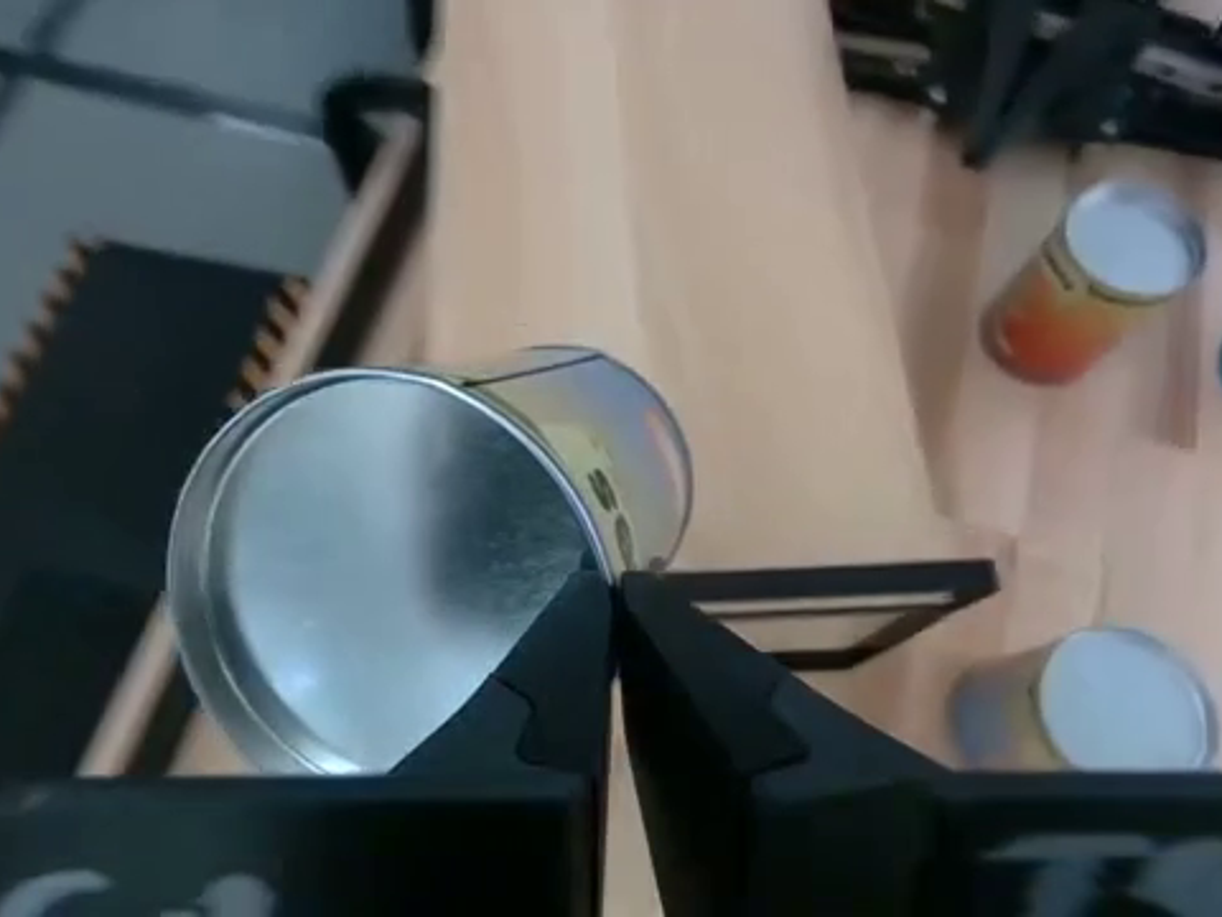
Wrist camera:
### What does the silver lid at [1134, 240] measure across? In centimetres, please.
6.4 centimetres

